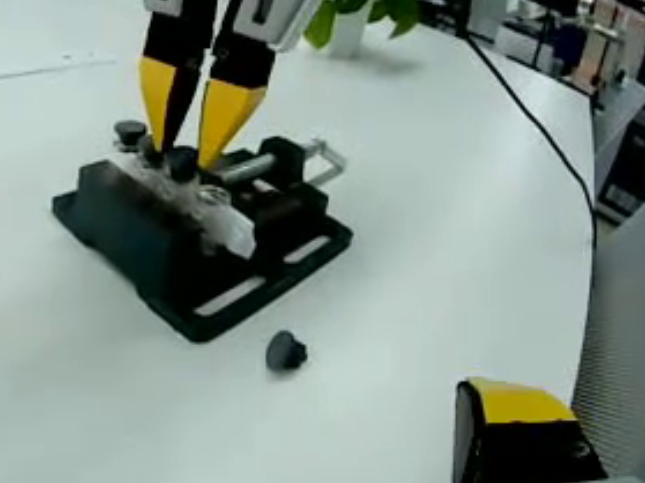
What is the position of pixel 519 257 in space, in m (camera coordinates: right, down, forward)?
(0.169, 0.017, 0.394)

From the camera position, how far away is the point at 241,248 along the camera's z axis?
239 mm

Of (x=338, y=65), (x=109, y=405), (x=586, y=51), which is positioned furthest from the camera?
(x=586, y=51)

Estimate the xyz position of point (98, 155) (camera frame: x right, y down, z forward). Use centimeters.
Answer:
(-16.7, -6.4, 33.5)

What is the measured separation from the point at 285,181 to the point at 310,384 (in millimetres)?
151

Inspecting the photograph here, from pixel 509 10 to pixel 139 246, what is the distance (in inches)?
199.57

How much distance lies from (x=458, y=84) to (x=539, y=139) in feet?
0.831

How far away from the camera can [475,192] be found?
0.483m

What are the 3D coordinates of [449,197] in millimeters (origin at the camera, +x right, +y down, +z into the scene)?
(122, -38, 454)

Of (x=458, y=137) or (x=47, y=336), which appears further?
(x=458, y=137)

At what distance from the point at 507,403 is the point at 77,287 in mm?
203

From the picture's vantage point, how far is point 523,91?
111.1 cm

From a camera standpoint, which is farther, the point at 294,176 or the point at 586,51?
the point at 586,51

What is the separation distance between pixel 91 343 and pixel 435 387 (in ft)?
0.564

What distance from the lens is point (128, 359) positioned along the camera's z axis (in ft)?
0.655

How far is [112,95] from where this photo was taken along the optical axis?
43.8 centimetres

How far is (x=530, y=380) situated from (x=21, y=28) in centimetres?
75.7

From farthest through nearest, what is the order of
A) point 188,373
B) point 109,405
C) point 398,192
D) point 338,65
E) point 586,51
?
point 586,51
point 338,65
point 398,192
point 188,373
point 109,405

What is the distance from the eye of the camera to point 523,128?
2.663ft

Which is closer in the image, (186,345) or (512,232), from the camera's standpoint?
(186,345)

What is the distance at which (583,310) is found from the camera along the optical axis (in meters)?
0.356

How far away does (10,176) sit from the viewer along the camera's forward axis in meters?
0.278

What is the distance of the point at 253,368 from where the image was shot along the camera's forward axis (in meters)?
0.220
